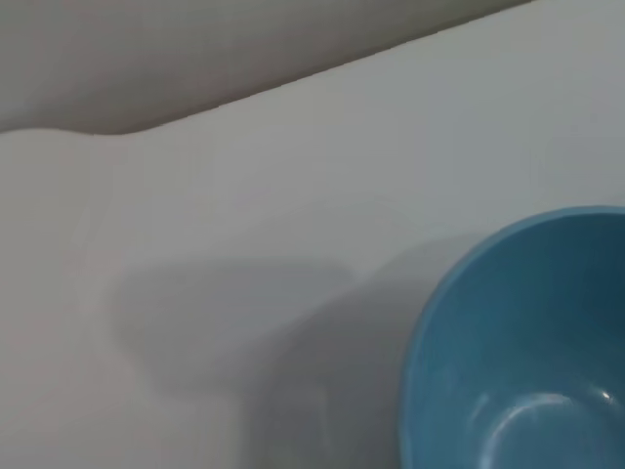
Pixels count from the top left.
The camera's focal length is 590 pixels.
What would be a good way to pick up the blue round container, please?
Grip it gently by the rim.

At what distance from the camera does pixel column 291, row 345 appear? Reply in plain English.
Looking through the camera, pixel column 291, row 345 is about 24.9 cm away.

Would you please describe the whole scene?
A blue, round, open container, partly cut off by the edge of the picture, rests on a plain white surface. Soft grey shadows fall across the surface to its left. Along the top, the surface ends at a slanting edge with a pale greyish area beyond it.

Please verify whether the lens is less than 40 cm from the point located at column 147, row 50.
yes

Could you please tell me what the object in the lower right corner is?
A blue bowl or cup.

